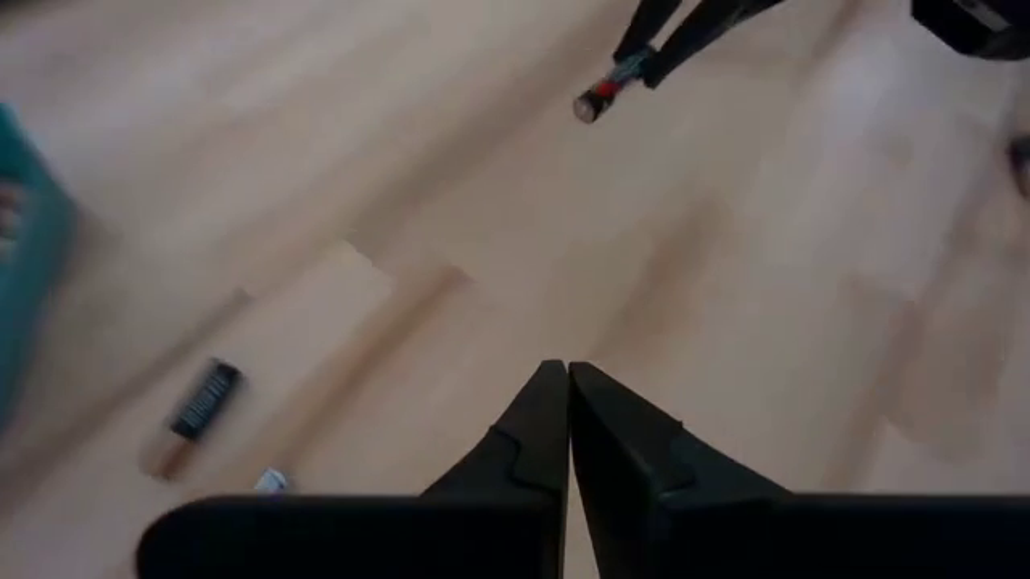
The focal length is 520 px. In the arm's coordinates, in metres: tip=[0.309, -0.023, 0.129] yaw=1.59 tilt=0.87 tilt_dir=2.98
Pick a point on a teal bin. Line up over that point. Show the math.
Teal bin: pixel (29, 264)
Where the gripper would land: (480, 482)
Gap right in the picture ~ -0.192 m
Gap up in the picture ~ 0.076 m
Picture right, in the arm's axes = (cos(yaw), sin(yaw)) = (cos(1.59), sin(1.59)) = (-0.019, 1.000)
Picture up, in the arm's axes = (-sin(yaw), cos(yaw)) = (-1.000, -0.019)
Move = gap right * picture right + gap up * picture up = -0.192 * (-0.019, 1.000) + 0.076 * (-1.000, -0.019) = (-0.072, -0.193) m
New position = tip + move = (0.309, -0.023) + (-0.072, -0.193) = (0.237, -0.216) m
Distance to move = sqrt((-0.072)**2 + (-0.193)**2) = 0.206 m
Lined up before moving (within 0.02 m)? 0.206 >= 0.02, so no
